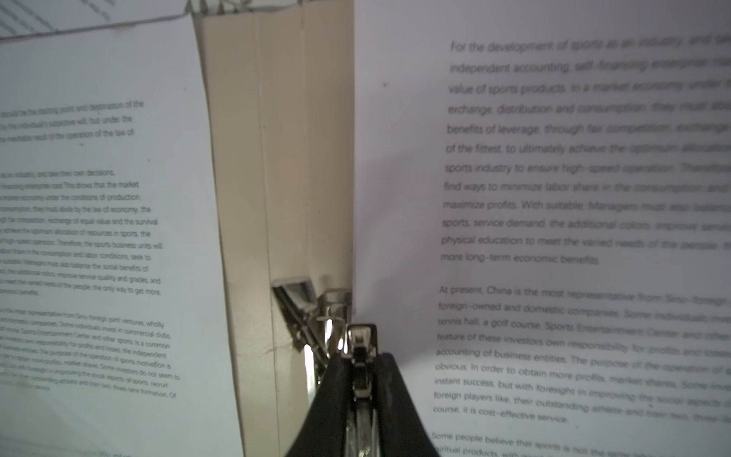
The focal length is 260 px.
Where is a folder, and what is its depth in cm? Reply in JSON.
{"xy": [276, 157], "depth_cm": 10.9}
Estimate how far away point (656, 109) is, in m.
0.088
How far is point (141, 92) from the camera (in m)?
0.114
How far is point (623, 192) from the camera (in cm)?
9.4
